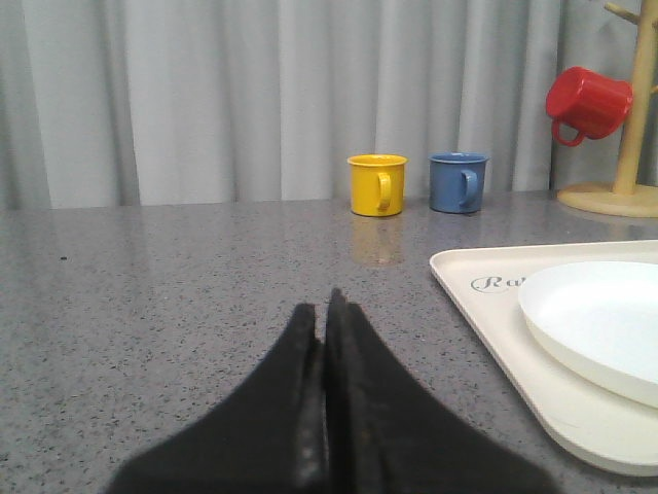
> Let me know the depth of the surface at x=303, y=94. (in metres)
0.694 m
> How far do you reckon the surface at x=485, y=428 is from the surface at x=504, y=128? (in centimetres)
57.3 cm
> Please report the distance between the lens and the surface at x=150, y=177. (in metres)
0.709 m
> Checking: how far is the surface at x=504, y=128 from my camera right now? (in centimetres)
74.3 cm
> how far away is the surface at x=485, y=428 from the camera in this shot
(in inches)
10.0 in
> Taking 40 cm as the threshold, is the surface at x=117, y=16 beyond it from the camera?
Yep
